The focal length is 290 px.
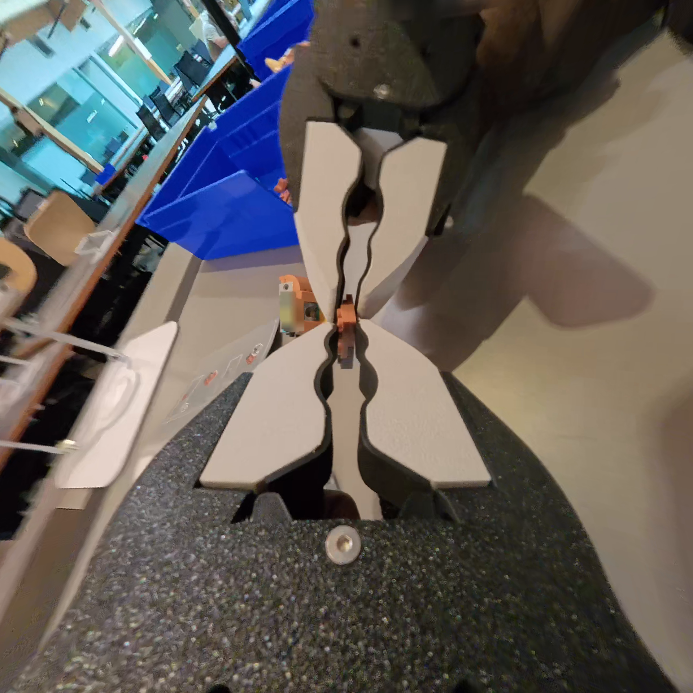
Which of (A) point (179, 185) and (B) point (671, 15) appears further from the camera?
(A) point (179, 185)

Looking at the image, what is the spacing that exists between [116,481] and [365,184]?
397 mm

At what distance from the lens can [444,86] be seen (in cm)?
12.6

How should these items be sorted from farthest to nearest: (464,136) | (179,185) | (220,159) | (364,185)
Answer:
(220,159) > (179,185) > (364,185) > (464,136)

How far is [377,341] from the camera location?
0.362 feet

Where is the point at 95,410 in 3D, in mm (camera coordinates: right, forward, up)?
(-373, 432, -96)

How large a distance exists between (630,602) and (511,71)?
304mm

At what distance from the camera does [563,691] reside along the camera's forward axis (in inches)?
1.43

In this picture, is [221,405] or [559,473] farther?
[559,473]

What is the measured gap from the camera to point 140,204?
180.5cm

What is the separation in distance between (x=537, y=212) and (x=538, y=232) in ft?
0.060

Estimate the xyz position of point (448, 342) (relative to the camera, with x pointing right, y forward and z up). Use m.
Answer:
(0.069, 0.195, 0.003)

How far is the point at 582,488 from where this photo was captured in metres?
0.130

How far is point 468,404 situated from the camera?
83 mm

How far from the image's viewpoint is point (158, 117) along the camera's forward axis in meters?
4.598

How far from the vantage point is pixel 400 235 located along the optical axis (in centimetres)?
13.7

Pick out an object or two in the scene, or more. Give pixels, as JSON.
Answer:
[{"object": "clear bag", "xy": [221, 378]}]

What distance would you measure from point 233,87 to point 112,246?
3.104 m
